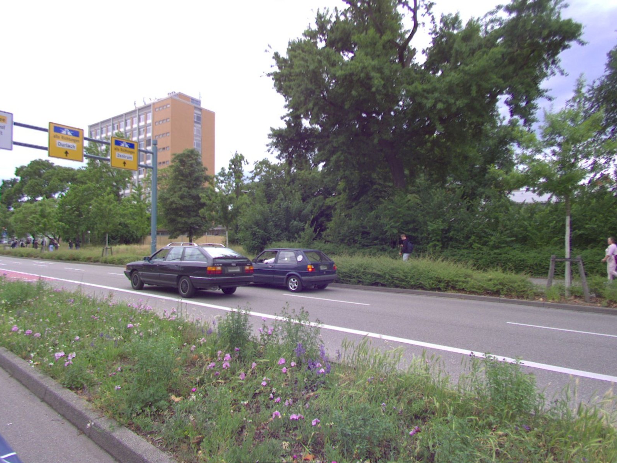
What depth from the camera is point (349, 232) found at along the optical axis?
2584 centimetres

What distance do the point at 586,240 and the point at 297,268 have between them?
1239cm

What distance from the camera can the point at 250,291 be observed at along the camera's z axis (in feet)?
31.2

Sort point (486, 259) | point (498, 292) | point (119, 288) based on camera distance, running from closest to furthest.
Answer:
point (498, 292) → point (119, 288) → point (486, 259)

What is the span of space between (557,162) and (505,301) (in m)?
3.80

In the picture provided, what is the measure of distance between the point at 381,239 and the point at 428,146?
895cm

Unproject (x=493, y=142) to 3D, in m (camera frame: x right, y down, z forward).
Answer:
(18.08, -8.52, 39.06)

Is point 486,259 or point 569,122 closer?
point 569,122

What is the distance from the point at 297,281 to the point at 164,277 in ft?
13.0

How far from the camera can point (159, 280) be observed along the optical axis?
10839 millimetres

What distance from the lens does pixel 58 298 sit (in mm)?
7835

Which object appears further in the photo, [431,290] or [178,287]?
[431,290]

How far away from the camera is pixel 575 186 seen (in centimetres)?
1027

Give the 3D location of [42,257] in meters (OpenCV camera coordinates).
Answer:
(-24.71, 2.36, 34.19)

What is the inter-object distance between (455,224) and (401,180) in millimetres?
5622

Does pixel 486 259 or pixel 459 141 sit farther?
pixel 459 141

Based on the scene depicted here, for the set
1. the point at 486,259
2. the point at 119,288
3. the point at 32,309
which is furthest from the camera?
the point at 486,259

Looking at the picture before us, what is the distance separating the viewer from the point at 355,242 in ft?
74.2

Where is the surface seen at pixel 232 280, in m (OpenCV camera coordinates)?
(-1.81, 1.13, 9.03)

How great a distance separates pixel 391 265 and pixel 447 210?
8397 millimetres

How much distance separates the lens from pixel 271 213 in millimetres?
31576

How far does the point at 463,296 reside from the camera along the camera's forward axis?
1137 centimetres

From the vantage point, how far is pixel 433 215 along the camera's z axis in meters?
20.0
